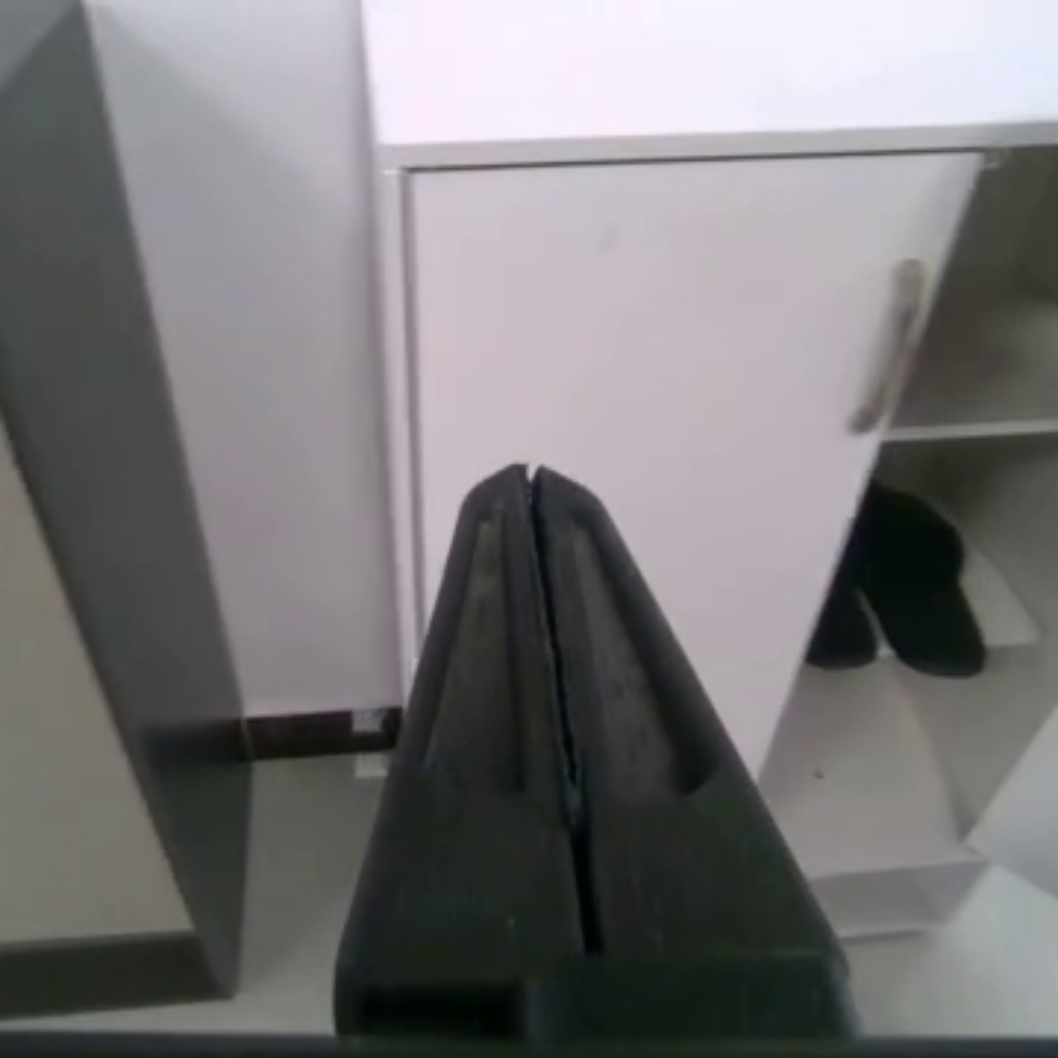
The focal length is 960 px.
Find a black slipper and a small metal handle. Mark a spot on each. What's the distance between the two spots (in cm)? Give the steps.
Black slipper: at (909, 548), depth ≈ 79.7 cm
Small metal handle: at (909, 274), depth ≈ 46.6 cm
Offset in the image plane ≈ 20.7 cm
Depth offset = 79.7 − 46.6 = 33.1 cm
Total distance = √(offset in the image plane² + depth offset²) = √(20.7² + 33.1²) = 39.0 cm
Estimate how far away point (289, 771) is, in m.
1.09
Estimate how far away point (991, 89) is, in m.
0.45
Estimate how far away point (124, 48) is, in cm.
62.7
